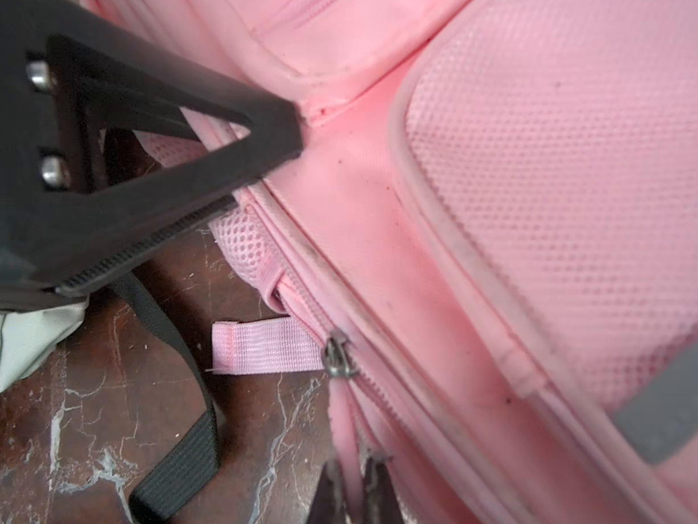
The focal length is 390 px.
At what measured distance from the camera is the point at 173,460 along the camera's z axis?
0.686 ft

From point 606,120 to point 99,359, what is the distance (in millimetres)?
302

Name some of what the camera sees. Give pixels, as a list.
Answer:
- metal slider (338,360)

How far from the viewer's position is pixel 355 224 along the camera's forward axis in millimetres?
99

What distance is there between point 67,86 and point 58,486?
0.923ft

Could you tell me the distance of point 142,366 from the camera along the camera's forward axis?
246 millimetres

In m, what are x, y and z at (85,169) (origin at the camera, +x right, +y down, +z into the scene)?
(-0.067, -0.022, 0.098)

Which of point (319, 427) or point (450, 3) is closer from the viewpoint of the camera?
point (450, 3)

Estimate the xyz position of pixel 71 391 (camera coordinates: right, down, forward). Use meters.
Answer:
(-0.193, 0.084, 0.271)

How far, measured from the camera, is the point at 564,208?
0.088 metres

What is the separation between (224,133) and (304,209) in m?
0.041

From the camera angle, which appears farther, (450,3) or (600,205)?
(450,3)

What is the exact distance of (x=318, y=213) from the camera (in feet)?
0.338

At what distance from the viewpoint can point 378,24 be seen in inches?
4.77

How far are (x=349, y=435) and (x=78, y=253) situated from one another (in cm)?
6.9

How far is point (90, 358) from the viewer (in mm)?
267

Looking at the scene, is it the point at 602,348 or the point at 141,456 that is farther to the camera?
the point at 141,456

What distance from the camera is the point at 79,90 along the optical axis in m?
0.104
